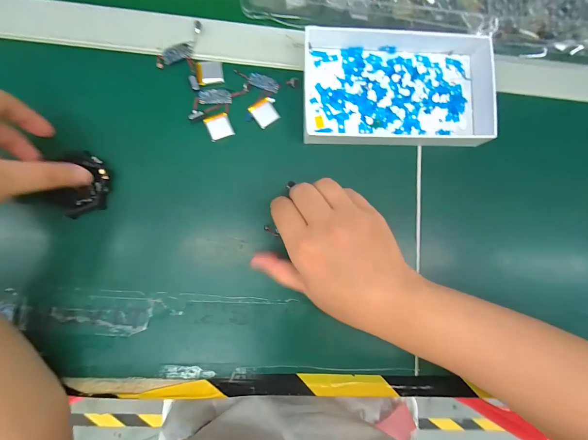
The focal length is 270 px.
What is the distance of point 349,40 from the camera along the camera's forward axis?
0.261 m

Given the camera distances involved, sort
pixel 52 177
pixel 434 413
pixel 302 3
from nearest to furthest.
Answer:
pixel 52 177
pixel 302 3
pixel 434 413

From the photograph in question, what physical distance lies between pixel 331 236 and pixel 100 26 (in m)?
0.831

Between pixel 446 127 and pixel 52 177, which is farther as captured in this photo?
pixel 446 127

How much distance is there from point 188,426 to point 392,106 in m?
0.421

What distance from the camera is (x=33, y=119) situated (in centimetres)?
22.3

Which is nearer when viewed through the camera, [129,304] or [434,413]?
[129,304]

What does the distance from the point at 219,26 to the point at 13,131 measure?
196mm

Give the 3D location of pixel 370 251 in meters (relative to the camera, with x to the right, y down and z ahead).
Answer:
(0.051, 0.021, 0.184)

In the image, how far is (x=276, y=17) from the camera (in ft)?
0.892

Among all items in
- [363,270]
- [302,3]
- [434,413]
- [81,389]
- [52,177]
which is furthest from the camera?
[434,413]

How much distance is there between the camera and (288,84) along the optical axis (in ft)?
0.860

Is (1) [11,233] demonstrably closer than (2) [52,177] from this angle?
No

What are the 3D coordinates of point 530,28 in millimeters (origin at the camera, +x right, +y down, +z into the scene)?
(243, -197, 282)

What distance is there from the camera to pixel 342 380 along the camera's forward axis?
24.3cm

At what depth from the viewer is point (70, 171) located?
0.705ft

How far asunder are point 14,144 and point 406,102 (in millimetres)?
345

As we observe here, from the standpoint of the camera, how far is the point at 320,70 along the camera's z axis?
26.6cm

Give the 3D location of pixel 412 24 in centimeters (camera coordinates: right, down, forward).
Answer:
(11.9, -19.7, 27.6)

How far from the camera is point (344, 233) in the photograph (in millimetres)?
182

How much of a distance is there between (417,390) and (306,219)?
19.2 centimetres

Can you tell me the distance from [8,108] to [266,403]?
33.5cm

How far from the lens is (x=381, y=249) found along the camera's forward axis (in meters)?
0.189
